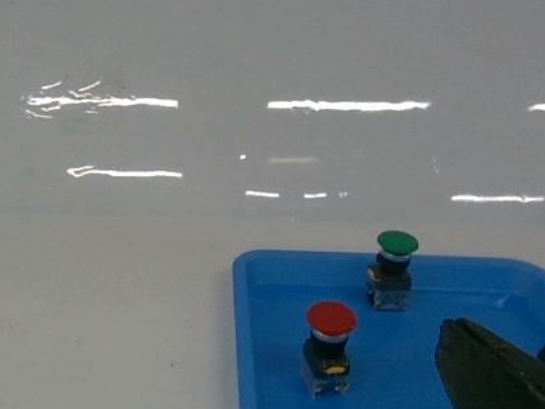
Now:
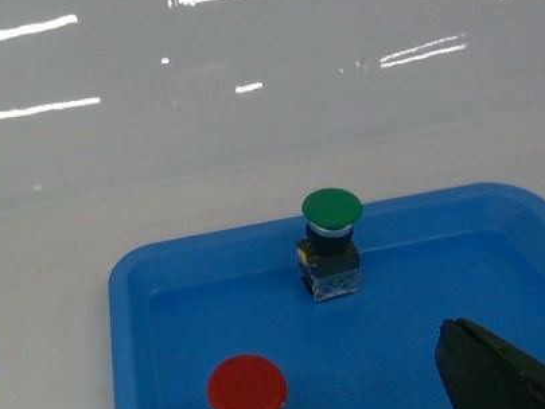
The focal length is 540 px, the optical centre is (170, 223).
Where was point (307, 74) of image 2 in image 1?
[390, 165]
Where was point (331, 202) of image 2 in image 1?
[399, 237]
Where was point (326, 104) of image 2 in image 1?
[401, 189]
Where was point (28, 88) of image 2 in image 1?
[188, 134]
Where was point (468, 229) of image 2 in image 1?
[496, 289]
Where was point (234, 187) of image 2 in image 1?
[322, 234]
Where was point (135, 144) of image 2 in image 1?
[253, 190]
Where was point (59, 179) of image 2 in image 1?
[193, 203]
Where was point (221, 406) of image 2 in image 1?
[315, 322]
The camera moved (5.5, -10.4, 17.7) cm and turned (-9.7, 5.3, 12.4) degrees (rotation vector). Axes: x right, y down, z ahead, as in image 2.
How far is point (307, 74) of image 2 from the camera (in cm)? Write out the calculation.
Match in image 1: (390, 165)
Lens distortion: small
With the camera's turn undone = (390, 165) rotated by (9.7, -5.3, -12.4) degrees = (314, 32)
Shift in y = 32 - 74 = -42 px
Pixels from centre = 32 - 223 = -191 px
Depth = (focal length × move down - pixels from centre × move ahead) / shift = (540 × (-10.4) - (-191) × 17.7) / (-42) = (-5616 - (-3380.7)) / (-42) = -2235.3 / (-42) = 53.2 cm
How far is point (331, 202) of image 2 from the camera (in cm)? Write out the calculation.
Match in image 1: (399, 237)
Lens distortion: small
With the camera's turn undone = (399, 237) rotated by (9.7, -5.3, -12.4) degrees = (334, 103)
Shift in y = 103 - 202 = -99 px
Pixels from centre = 103 - 223 = -120 px
Depth = (focal length × move down - pixels from centre × move ahead) / shift = (540 × (-10.4) - (-120) × 17.7) / (-99) = (-5616 - (-2124)) / (-99) = -3492 / (-99) = 35.3 cm
